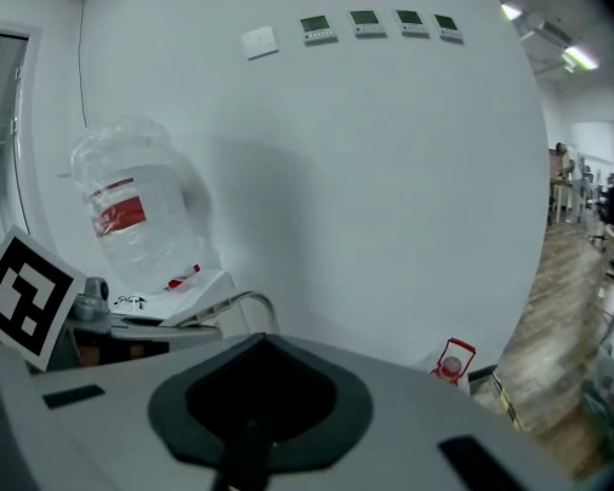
[request] What's the distance to the surface at column 197, row 217 from the camera position?
[reply] 0.469 m
[request] What distance separates the surface at column 193, row 203 from the surface at column 232, row 331?
[reply] 0.413 m
[request] Say whether the surface at column 328, row 209 is located less than 1 m from the camera that shot this.
[reply] yes
[request] Pick the farther one: the surface at column 193, row 203 or the surface at column 398, row 314.
[reply] the surface at column 398, row 314
